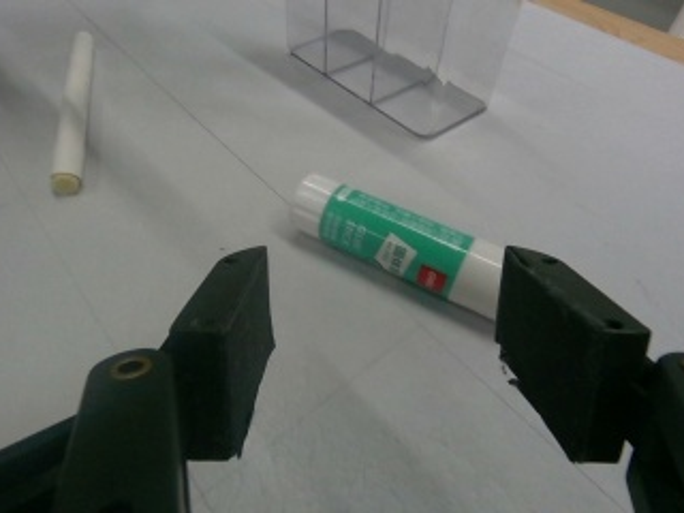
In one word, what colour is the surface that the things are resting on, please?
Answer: White
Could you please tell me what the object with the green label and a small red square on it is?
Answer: It looks like a glue stick.
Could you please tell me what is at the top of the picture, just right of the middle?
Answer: It is a clear plastic container with divided compartments.
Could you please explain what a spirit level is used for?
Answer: A spirit level is used to check whether a surface is perfectly horizontal or vertical.
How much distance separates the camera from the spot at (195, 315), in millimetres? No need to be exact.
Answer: 74 mm
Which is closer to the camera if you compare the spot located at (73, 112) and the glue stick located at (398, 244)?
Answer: the glue stick
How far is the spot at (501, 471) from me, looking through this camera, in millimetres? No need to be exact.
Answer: 142 mm
